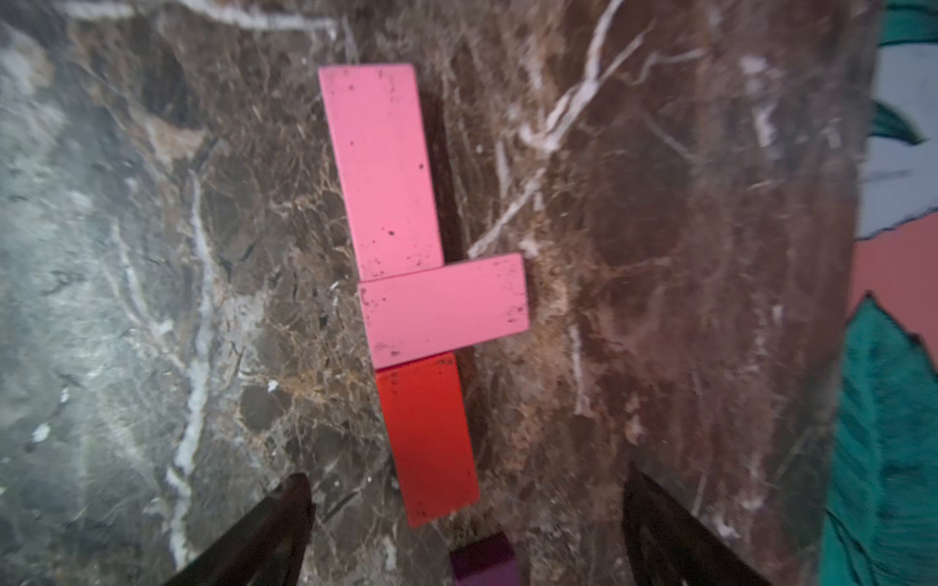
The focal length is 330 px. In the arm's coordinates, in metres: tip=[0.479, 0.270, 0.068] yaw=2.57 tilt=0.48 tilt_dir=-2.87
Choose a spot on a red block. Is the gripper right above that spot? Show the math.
Red block: at (428, 435)
Spot straight below the gripper: (438, 432)
Gap right in the picture ≈ -0.004 m
Gap up in the picture ≈ 0.000 m
Picture right, in the arm's axes = (cos(yaw), sin(yaw)) = (cos(2.57), sin(2.57)) = (-0.841, 0.541)
Picture up, in the arm's axes = (-sin(yaw), cos(yaw)) = (-0.541, -0.841)
Move = gap right * picture right + gap up * picture up = -0.004 * (-0.841, 0.541) + 0.000 * (-0.541, -0.841) = (0.003, -0.002) m
Target = tip + move = (0.479, 0.270) + (0.003, -0.002) = (0.482, 0.268) m
Distance to move = sqrt(0.003^2 + (-0.002)^2) = 0.004 m
Lined up (within 0.02 m)? 0.004 < 0.02, so yes
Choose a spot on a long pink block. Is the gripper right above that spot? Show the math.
Long pink block: at (381, 173)
Spot straight below the gripper: (438, 432)
Gap right in the picture ≈ -0.019 m
Gap up in the picture ≈ 0.087 m
Picture right, in the arm's axes = (cos(yaw), sin(yaw)) = (cos(2.57), sin(2.57)) = (-0.841, 0.541)
Picture up, in the arm's axes = (-sin(yaw), cos(yaw)) = (-0.541, -0.841)
Move = gap right * picture right + gap up * picture up = -0.019 * (-0.841, 0.541) + 0.087 * (-0.541, -0.841) = (-0.031, -0.083) m
Target = tip + move = (0.479, 0.270) + (-0.031, -0.083) = (0.448, 0.187) m
Distance to move = sqrt((-0.031)^2 + (-0.083)^2) = 0.089 m
Lined up (within 0.02 m)? 0.089 >= 0.02, so no
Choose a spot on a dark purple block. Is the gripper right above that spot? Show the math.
Dark purple block: at (485, 563)
Spot straight below the gripper: (438, 432)
Gap right in the picture ≈ 0.021 m
Gap up in the picture ≈ -0.062 m
Picture right, in the arm's axes = (cos(yaw), sin(yaw)) = (cos(2.57), sin(2.57)) = (-0.841, 0.541)
Picture up, in the arm's axes = (-sin(yaw), cos(yaw)) = (-0.541, -0.841)
Move = gap right * picture right + gap up * picture up = 0.021 * (-0.841, 0.541) + (-0.062) * (-0.541, -0.841) = (0.016, 0.064) m
Target = tip + move = (0.479, 0.270) + (0.016, 0.064) = (0.495, 0.334) m
Distance to move = sqrt(0.016^2 + 0.064^2) = 0.066 m
Lined up (within 0.02 m)? 0.066 >= 0.02, so no
